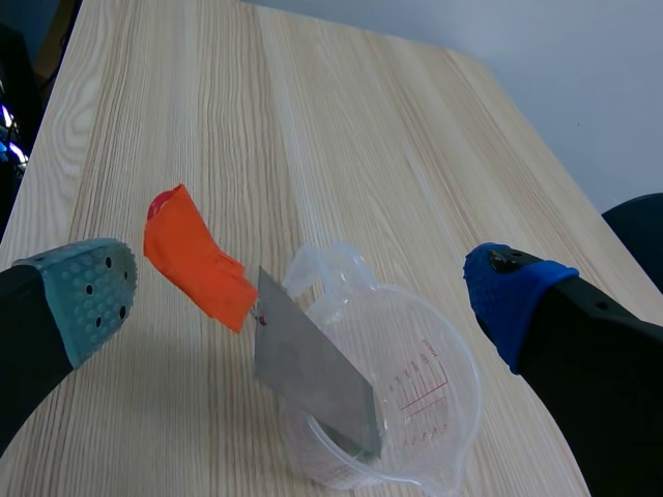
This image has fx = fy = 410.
For this image, determine the depth of the spot at (265, 462). A rough figure will do.
Answer:
About 22cm
Tell which is farther away: the spot at (52, 259) or the spot at (296, 71).
Answer:
The spot at (296, 71)
farther from camera: the spot at (289, 156) or the spot at (635, 104)?
Answer:
The spot at (635, 104)
Checking: how far is the spot at (570, 251) from my camera right now? A rough figure will do.
Answer:
About 43cm
Range to the spot at (128, 122)? A rough figure will do.
Answer:
About 35cm
What distance separates the spot at (296, 71) from the spot at (128, 122)? A rough figure will do.
Answer:
About 22cm
How far is the spot at (289, 156) located from the spot at (52, 259)? A rough figure will do.
Answer:
About 32cm
